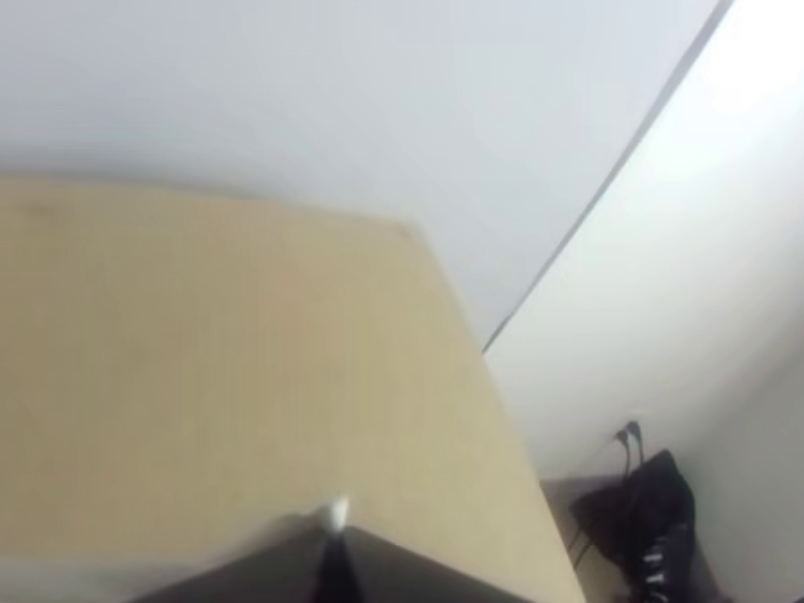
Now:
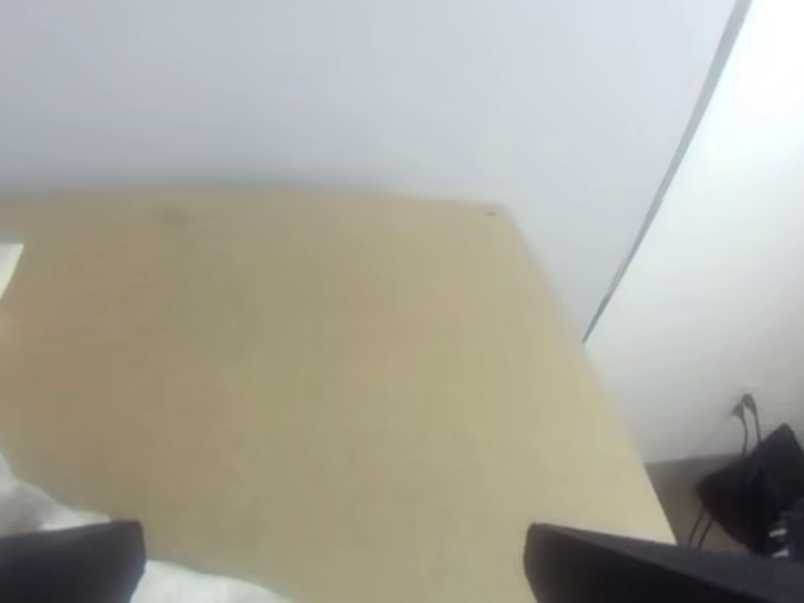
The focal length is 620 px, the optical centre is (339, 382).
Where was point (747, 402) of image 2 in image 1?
[632, 428]
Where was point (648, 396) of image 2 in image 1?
[534, 417]
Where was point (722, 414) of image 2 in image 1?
[605, 437]
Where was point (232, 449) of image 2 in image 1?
[98, 515]
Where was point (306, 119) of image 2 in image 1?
[211, 100]
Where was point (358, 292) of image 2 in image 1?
[254, 317]
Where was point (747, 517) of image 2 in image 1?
[623, 541]
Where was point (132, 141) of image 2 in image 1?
[13, 107]
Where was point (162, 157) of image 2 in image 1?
[45, 128]
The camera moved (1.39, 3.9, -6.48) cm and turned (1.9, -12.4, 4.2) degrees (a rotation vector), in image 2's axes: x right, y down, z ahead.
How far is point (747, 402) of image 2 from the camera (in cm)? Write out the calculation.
In image 1: (632, 428)
Lens distortion: too large to triangulate
Depth by eye ≈ 118.2 cm
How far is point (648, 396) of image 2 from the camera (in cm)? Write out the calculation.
In image 1: (534, 417)
Lens distortion: too large to triangulate
Depth by eye ≈ 110.1 cm
